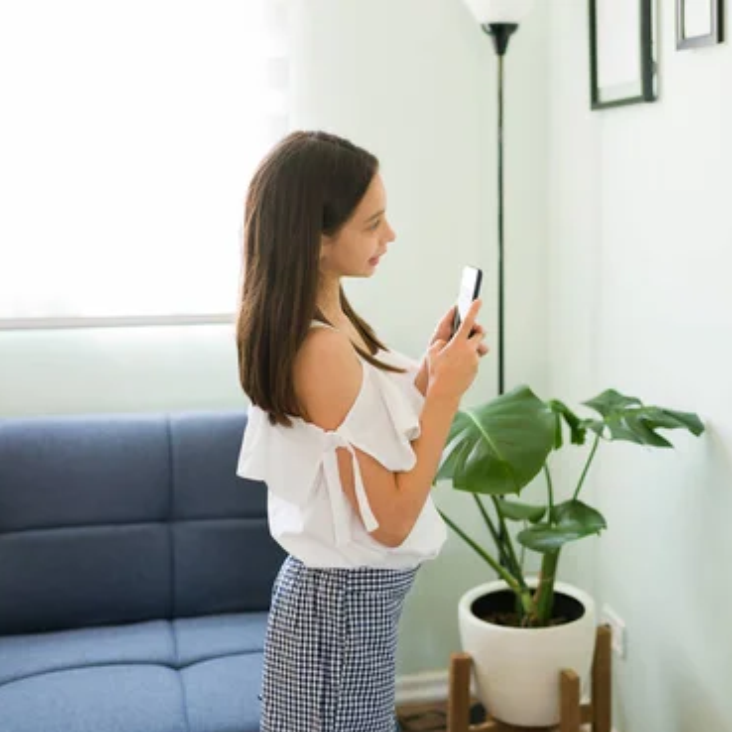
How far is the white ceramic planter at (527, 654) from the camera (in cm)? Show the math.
Edges: (505, 582), (505, 723)
Physical span ≈ 28.0 cm
Span in pixels = 723 - 582 = 141 px
Focal length ≈ 1200 px
Depth = focal length * physical span / span in pixels = 1200 * 28.0 / 141 = 238.3 cm
